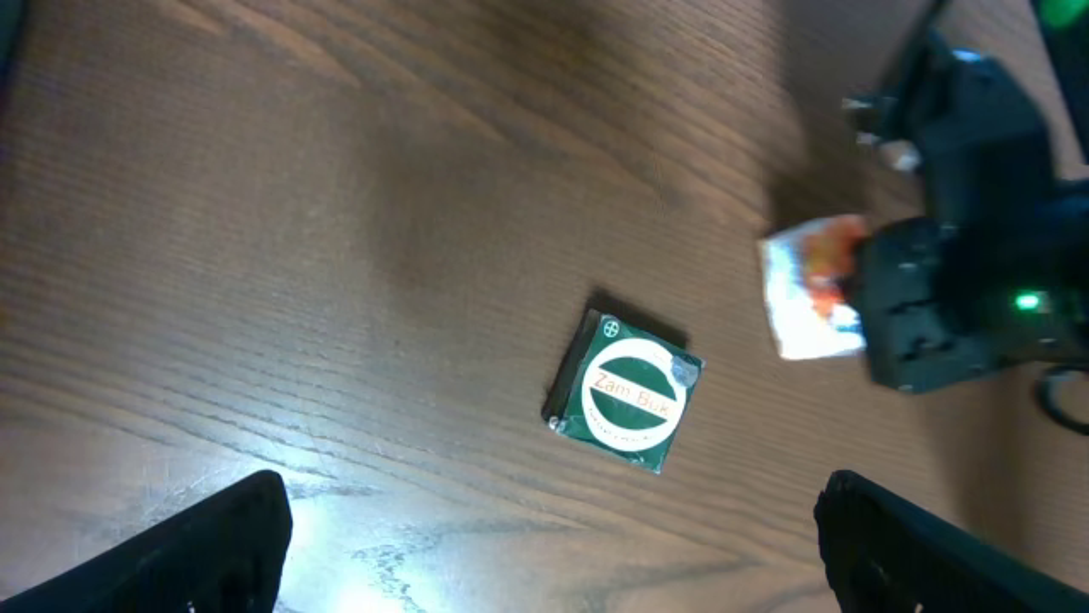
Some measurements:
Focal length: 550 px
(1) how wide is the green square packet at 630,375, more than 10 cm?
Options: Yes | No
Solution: No
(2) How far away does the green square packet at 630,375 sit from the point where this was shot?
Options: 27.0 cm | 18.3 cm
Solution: 27.0 cm
